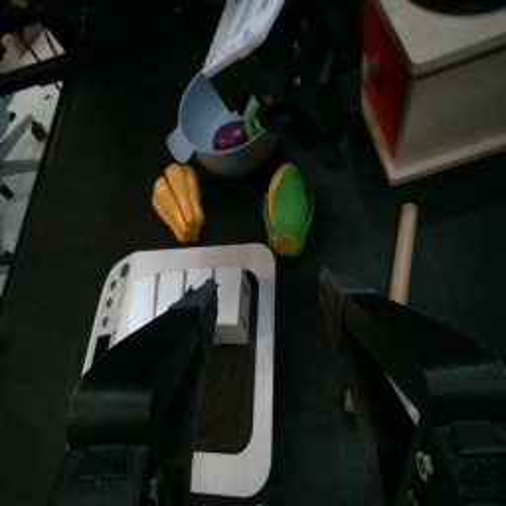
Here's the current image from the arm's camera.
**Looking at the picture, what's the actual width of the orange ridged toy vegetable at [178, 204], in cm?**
4.5 centimetres.

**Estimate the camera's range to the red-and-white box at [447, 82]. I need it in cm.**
20.3 centimetres.

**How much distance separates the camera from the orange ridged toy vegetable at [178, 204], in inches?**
11.1 inches.

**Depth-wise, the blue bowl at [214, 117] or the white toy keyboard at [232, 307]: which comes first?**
The white toy keyboard.

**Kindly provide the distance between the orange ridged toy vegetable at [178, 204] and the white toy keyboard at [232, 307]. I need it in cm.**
11.1 centimetres.

